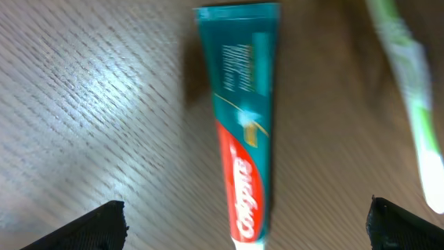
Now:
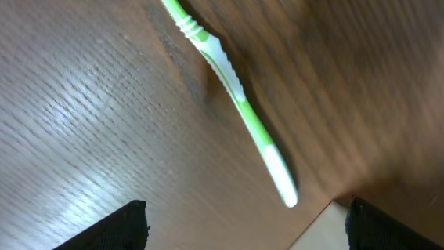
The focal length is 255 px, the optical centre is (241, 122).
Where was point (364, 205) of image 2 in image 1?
on the gripper
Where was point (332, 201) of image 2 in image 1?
out of view
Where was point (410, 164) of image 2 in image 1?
out of view
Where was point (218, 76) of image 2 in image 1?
[401, 80]
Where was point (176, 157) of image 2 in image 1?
[339, 158]
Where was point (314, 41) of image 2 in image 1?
out of view
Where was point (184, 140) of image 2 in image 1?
[351, 142]
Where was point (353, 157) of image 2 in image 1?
out of view
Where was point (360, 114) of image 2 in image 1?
out of view
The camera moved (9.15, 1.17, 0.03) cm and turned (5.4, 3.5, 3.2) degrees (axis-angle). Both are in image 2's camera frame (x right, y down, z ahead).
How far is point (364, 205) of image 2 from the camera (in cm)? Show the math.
Same point in image 1: it moves with the camera, so can't triangulate
Depth by eye ~ 8.4 cm
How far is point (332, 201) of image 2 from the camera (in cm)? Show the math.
Same point in image 1: out of view, so can't triangulate
Depth by eye ~ 18.8 cm
